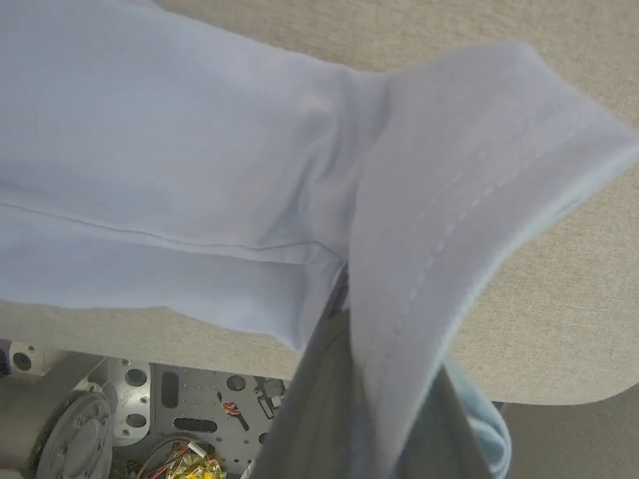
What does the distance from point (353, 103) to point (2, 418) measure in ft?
1.519

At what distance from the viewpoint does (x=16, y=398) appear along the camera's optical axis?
0.371 metres

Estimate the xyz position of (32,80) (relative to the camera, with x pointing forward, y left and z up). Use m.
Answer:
(0.145, 0.119, 0.066)

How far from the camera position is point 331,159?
0.150 m

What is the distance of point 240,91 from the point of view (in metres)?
0.145

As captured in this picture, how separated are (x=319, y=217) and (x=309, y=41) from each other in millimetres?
78

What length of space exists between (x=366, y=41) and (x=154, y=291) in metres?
0.158

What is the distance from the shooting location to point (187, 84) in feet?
0.474

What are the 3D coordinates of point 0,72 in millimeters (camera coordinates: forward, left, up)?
(145, 133, 70)

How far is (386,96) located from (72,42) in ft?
0.423

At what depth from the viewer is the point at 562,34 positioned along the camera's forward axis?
0.146 m

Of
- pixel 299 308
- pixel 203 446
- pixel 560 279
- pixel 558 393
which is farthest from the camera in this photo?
pixel 203 446

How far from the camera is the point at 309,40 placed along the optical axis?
5.69 inches

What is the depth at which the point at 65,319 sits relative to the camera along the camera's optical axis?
7.94 inches

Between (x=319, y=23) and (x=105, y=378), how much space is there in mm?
510

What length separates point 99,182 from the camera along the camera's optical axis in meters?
0.158

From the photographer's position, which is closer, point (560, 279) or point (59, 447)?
point (560, 279)

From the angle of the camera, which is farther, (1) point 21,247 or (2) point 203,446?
(2) point 203,446

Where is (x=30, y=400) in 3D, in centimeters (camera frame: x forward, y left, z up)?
(37.1, 30.6, -17.1)

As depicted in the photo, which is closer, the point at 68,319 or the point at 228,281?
the point at 228,281

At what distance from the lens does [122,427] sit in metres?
0.488

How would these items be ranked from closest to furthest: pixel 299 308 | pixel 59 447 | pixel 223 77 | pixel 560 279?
pixel 223 77, pixel 299 308, pixel 560 279, pixel 59 447

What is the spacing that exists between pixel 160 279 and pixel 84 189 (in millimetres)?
53
